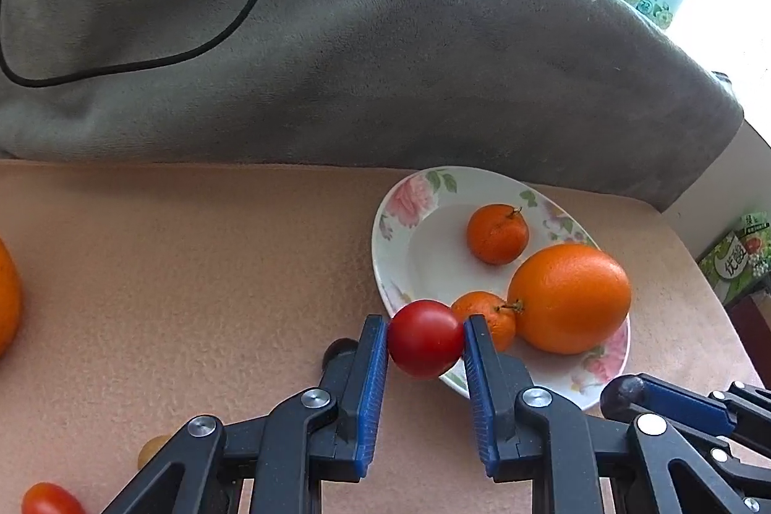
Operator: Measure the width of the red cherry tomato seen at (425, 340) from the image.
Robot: 2.4 cm
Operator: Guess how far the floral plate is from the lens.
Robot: 22.3 cm
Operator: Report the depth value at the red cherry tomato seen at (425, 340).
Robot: 11.1 cm
